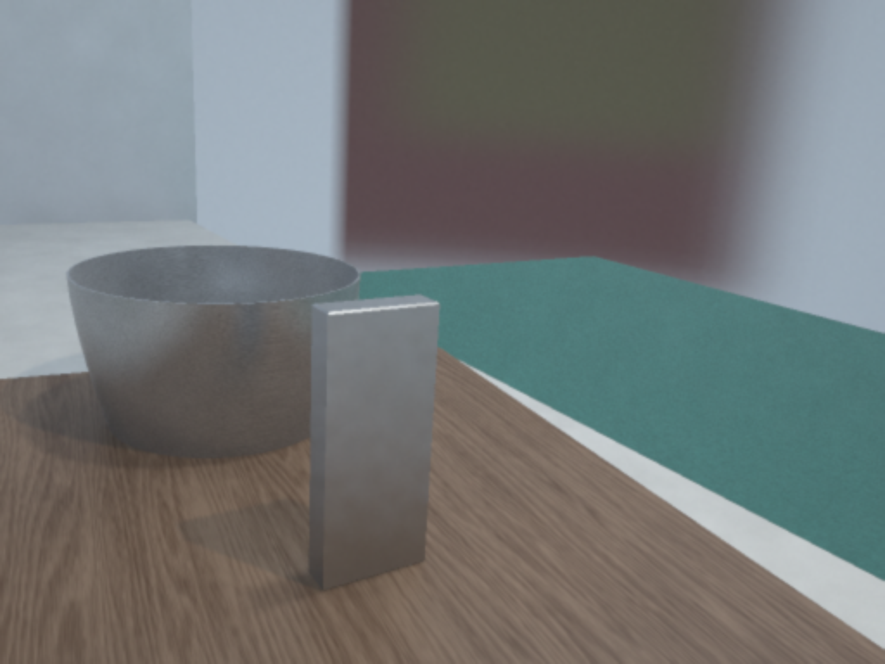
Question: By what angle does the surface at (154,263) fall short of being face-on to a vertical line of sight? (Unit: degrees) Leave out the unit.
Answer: 85

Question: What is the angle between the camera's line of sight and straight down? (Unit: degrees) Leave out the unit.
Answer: 74

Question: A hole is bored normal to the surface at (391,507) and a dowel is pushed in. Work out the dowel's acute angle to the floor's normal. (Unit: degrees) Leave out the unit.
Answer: 90

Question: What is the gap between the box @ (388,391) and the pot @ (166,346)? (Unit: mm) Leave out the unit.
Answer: 103

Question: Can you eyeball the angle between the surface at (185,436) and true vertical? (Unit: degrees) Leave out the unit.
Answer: 14

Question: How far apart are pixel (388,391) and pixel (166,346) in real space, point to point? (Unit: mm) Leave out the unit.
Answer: 145

